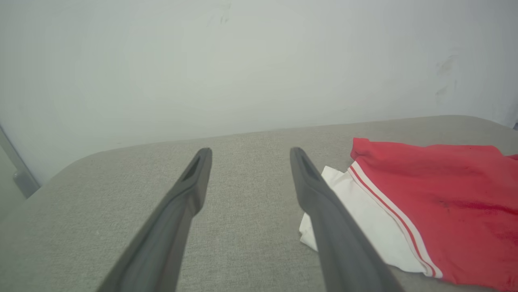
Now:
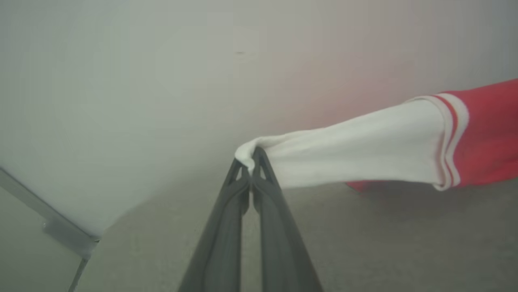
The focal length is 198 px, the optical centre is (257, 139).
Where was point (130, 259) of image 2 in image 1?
[66, 177]
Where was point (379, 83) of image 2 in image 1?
[268, 91]
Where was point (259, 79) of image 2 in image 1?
[184, 79]
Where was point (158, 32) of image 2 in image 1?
[116, 40]
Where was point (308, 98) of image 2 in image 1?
[220, 97]
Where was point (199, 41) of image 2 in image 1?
[143, 49]
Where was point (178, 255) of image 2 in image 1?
[101, 171]
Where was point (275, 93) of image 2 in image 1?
[196, 90]
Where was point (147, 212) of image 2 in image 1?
[86, 158]
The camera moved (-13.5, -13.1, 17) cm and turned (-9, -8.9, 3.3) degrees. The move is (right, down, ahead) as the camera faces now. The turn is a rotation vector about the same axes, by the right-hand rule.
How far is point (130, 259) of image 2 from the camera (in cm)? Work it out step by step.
In image 1: (66, 177)
Lens distortion: too large to triangulate
Depth ≈ 25.6 cm
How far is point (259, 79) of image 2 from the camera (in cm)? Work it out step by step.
In image 1: (184, 79)
Lens distortion: small
With the camera's turn undone = (184, 79) rotated by (9, 8.9, -3.3) degrees = (210, 50)
Parallax in x = 210 - 259 = -49 px
Pixels from centre = 210 - 257 = -47 px
Depth = (focal length · move right - pixels from centre · move ahead) / parallax = (198 · (-13.5) - (-47) · 17) / (-49) = (-2673 - (-799)) / (-49) = -1874 / (-49) = 38.2 cm
